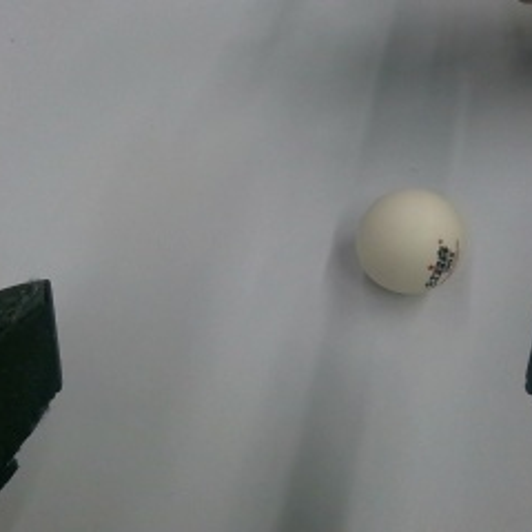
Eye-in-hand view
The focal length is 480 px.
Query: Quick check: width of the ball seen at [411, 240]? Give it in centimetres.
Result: 3.7
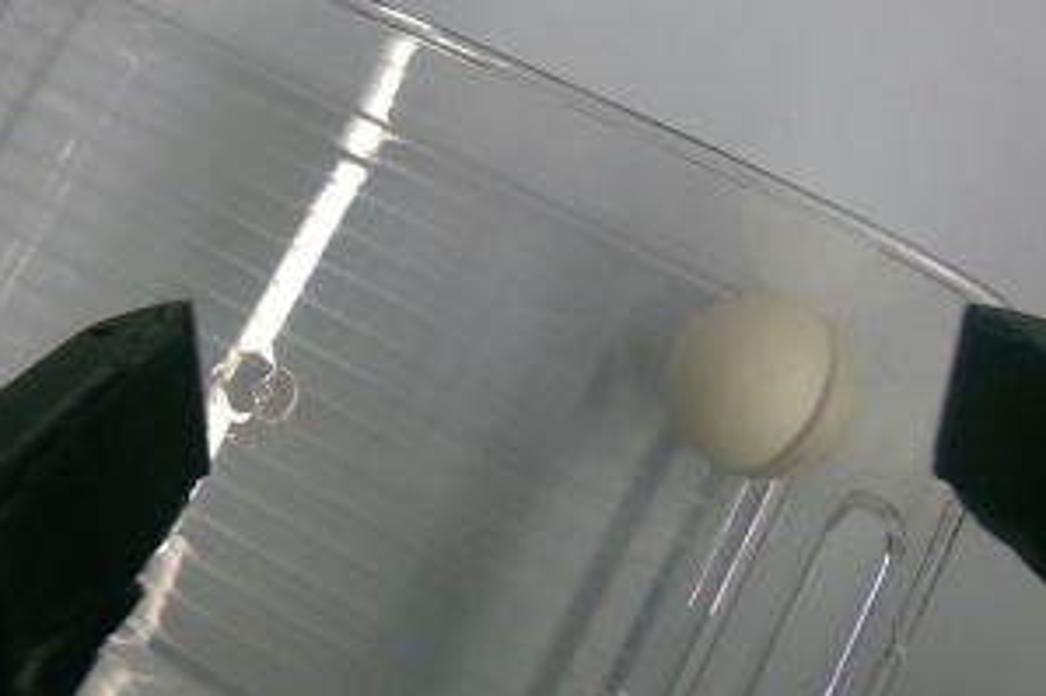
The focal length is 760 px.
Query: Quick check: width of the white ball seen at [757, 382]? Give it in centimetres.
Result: 3.7
